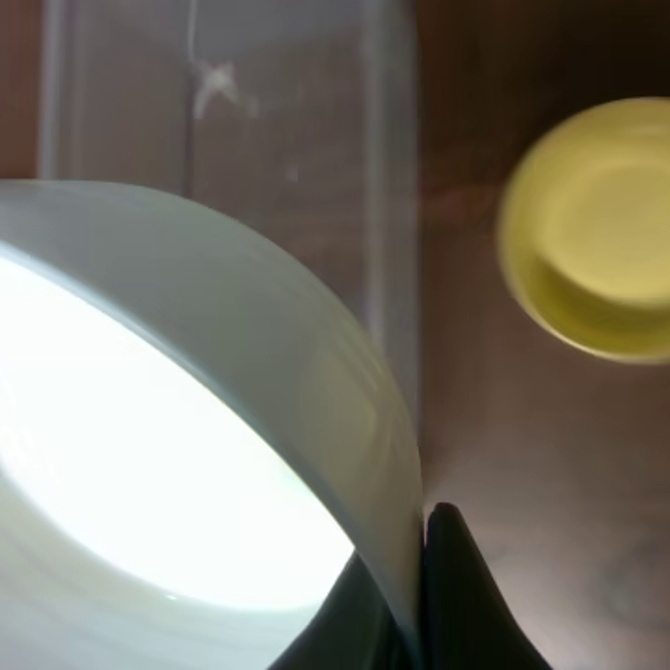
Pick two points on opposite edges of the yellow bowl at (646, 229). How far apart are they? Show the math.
True size ≈ 12.2 cm
Opposite edges: (643, 99), (643, 361)
Size in the image = 361 − 99 = 262 px
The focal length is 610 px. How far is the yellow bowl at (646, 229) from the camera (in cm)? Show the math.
Distance from the camera = focal length × true size / size in the image = 610 × 12.2 / 262 = 28.4 cm
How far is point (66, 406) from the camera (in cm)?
13.4
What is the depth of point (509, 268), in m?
0.290
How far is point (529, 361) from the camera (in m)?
0.330
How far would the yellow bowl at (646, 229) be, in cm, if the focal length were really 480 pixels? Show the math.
Distance from the camera = focal length × true size / size in the image = 480 × 12.2 / 262 = 22.4 cm
